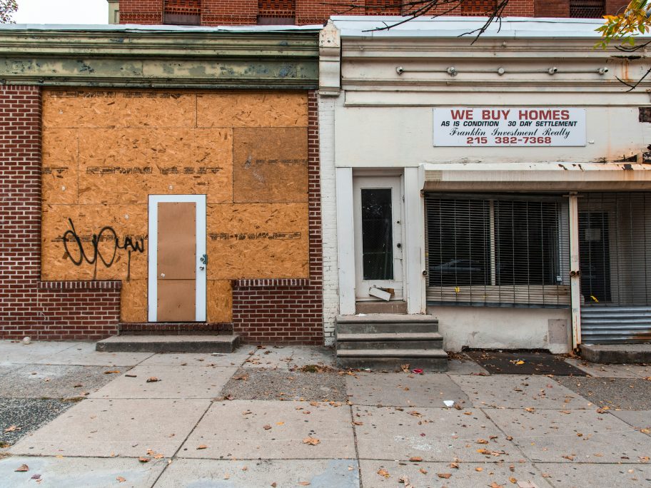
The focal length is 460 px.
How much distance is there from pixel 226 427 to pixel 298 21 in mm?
7621

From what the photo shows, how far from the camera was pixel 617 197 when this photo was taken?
7.44 m

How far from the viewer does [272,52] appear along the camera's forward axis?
7.50 meters

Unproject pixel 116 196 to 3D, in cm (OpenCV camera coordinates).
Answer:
(-340, -77, 759)

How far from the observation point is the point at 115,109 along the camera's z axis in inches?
301

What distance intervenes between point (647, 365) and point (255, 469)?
20.5 feet

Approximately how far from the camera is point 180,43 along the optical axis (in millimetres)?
7432

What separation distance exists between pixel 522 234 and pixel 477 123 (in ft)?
6.48

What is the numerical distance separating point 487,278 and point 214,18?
7008 mm

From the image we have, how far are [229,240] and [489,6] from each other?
6.70 metres

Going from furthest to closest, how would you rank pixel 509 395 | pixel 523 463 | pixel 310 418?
pixel 509 395 > pixel 310 418 > pixel 523 463

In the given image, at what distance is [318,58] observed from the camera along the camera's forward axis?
7.55 metres

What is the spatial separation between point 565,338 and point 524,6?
6080 millimetres

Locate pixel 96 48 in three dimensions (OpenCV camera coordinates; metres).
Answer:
(-3.69, -3.15, 7.48)

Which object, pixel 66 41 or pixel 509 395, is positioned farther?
pixel 66 41

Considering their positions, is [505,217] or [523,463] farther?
[505,217]

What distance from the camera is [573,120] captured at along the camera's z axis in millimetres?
7555

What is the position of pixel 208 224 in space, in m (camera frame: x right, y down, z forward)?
(-1.91, -0.32, 7.58)

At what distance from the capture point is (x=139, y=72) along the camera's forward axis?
7.58 meters

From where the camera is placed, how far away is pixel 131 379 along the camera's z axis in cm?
569

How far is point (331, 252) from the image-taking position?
296 inches

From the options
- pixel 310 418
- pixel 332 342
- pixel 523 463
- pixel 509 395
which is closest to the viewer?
pixel 523 463
